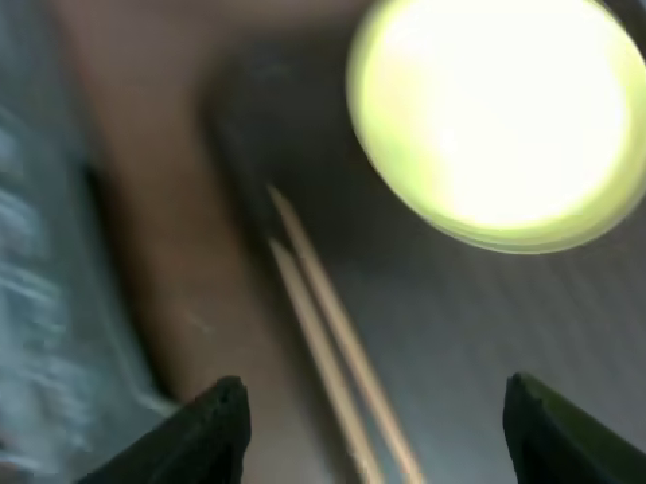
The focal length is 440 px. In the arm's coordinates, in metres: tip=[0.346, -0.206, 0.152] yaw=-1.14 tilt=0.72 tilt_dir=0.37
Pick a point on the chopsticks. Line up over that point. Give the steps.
Chopsticks: pixel (318, 335)
Where the gripper would land: (354, 373)
Offset right in the picture ≈ -0.020 m
Offset up in the picture ≈ 0.020 m
Picture right, in the arm's axes = (cos(yaw), sin(yaw)) = (cos(-1.14), sin(-1.14)) = (0.418, -0.909)
Picture up, in the arm's axes = (-sin(yaw), cos(yaw)) = (0.909, 0.418)
Move = offset right × picture right + offset up × picture up = -0.020 × (0.418, -0.909) + 0.020 × (0.909, 0.418) = (0.010, 0.027) m
Target = tip + move = (0.346, -0.206) + (0.010, 0.027) = (0.356, -0.179) m
Length of the move = √(0.010² + 0.027²) = 0.029 m
Lined up to begin with (within 0.02 m)? 0.029 ≥ 0.02, so no
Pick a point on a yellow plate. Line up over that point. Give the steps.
Yellow plate: pixel (502, 121)
Where the gripper would land: (354, 373)
Offset right in the picture ≈ 0.092 m
Offset up in the picture ≈ 0.156 m
Picture right, in the arm's axes = (cos(yaw), sin(yaw)) = (cos(-1.14), sin(-1.14)) = (0.418, -0.909)
Picture up, in the arm's axes = (-sin(yaw), cos(yaw)) = (0.909, 0.418)
Move = offset right × picture right + offset up × picture up = 0.092 × (0.418, -0.909) + 0.156 × (0.909, 0.418) = (0.180, -0.018) m
Target = tip + move = (0.346, -0.206) + (0.180, -0.018) = (0.526, -0.224) m
Length of the move = √(0.180² + (-0.018)²) = 0.181 m
Lined up to begin with (within 0.02 m)? 0.181 ≥ 0.02, so no
